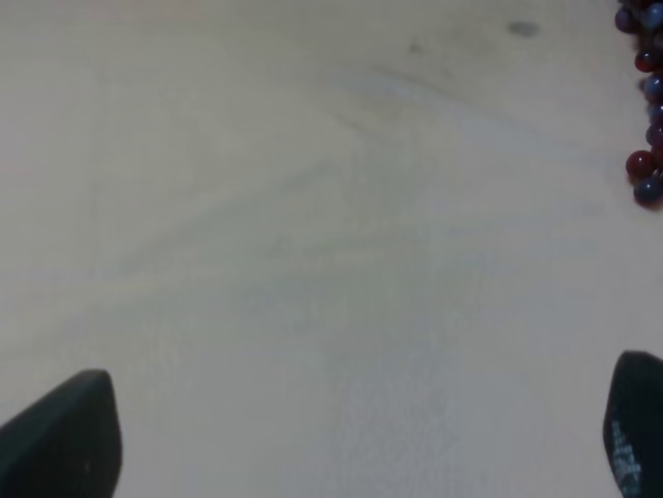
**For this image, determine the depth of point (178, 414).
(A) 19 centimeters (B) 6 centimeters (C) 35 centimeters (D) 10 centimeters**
(C) 35 centimeters

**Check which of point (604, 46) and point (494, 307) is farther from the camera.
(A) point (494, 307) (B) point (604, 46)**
(B) point (604, 46)

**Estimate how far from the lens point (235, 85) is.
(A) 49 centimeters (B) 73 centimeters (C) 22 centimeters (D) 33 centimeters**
(A) 49 centimeters

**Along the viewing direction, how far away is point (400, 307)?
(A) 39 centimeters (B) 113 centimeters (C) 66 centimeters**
(A) 39 centimeters

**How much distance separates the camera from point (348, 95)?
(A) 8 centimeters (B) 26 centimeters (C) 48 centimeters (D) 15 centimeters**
(C) 48 centimeters

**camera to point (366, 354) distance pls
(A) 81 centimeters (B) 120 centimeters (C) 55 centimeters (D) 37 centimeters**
(D) 37 centimeters

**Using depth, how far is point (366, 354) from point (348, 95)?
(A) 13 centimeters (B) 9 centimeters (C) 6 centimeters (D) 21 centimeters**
(D) 21 centimeters

